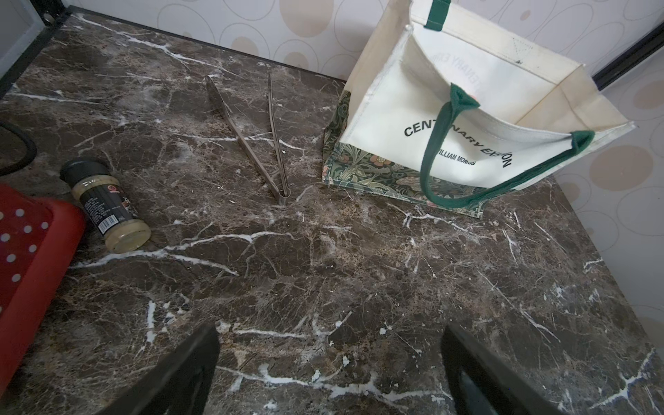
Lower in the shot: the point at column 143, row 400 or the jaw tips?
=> the point at column 143, row 400
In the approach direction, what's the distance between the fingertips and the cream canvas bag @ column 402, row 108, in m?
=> approx. 0.242 m
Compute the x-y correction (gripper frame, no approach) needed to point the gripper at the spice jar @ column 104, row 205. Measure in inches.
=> left: 9.4 in / down: 0.9 in
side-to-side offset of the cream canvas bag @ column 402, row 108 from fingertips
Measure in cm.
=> right: 8.9 cm
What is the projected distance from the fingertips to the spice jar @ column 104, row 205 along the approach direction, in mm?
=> approx. 159 mm
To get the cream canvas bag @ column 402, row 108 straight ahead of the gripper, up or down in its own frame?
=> up
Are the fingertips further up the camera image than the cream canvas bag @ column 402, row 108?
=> no
